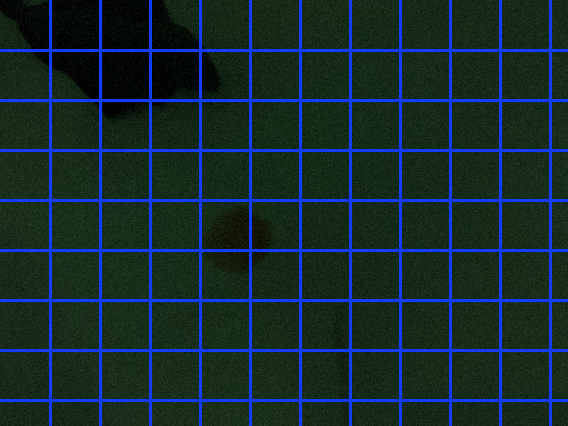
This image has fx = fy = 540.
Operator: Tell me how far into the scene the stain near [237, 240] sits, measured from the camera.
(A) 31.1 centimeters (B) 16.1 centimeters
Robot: (A) 31.1 centimeters
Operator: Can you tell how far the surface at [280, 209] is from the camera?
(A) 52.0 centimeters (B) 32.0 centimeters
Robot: (B) 32.0 centimeters
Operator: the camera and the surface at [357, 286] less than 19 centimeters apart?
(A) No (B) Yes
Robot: (A) No
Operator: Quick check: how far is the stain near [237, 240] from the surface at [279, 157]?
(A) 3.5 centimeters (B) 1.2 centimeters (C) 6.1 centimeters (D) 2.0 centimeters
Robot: (C) 6.1 centimeters
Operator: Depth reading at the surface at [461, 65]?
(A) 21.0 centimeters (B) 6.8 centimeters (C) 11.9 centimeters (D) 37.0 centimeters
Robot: (D) 37.0 centimeters
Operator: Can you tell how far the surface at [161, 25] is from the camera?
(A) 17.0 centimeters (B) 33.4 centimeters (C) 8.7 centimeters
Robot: (B) 33.4 centimeters
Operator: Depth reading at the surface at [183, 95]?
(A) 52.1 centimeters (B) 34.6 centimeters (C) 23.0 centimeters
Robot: (B) 34.6 centimeters
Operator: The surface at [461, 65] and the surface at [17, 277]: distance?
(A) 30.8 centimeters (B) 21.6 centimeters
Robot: (A) 30.8 centimeters
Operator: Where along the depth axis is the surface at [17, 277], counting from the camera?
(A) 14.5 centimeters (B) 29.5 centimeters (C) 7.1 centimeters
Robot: (B) 29.5 centimeters
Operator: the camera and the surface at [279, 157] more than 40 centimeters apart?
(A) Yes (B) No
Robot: (B) No
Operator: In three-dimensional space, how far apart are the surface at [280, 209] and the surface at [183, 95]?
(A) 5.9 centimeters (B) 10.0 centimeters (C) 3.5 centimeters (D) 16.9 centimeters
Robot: (B) 10.0 centimeters
